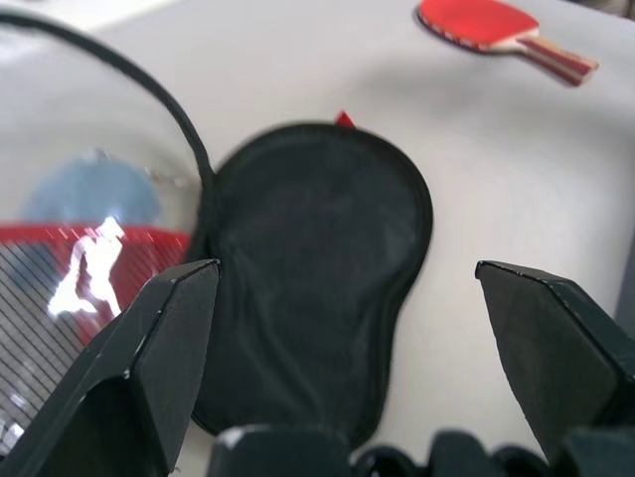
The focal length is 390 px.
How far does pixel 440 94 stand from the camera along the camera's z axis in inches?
16.22

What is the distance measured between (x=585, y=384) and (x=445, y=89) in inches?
16.13

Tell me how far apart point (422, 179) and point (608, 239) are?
15.7cm

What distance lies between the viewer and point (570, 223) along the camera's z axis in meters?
0.317

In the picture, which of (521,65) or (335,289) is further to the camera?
(521,65)

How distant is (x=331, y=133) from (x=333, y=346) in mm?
183

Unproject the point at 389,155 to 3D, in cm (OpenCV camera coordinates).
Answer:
(6.0, -6.9, 32.4)

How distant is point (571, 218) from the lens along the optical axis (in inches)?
12.59

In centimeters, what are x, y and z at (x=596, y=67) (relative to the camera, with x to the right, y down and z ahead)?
(30.7, -18.9, 42.0)

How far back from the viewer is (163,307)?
0.229ft

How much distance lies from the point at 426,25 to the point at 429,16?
0.035ft

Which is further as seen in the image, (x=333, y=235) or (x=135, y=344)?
(x=333, y=235)

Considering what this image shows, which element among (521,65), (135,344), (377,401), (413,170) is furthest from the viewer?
(521,65)

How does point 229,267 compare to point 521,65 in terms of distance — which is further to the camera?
point 521,65

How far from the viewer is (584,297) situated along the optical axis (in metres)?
0.073

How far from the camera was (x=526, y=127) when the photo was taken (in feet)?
1.265

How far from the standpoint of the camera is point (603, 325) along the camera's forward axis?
66 millimetres

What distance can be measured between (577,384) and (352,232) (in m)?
0.217

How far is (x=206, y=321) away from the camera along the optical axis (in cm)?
9.2

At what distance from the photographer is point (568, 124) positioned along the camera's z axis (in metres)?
0.392

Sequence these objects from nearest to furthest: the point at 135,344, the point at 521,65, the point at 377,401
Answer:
1. the point at 135,344
2. the point at 377,401
3. the point at 521,65

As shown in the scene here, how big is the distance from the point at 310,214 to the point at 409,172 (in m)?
0.093

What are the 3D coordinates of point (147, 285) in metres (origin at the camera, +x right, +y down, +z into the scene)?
(-0.034, 0.010, 0.078)
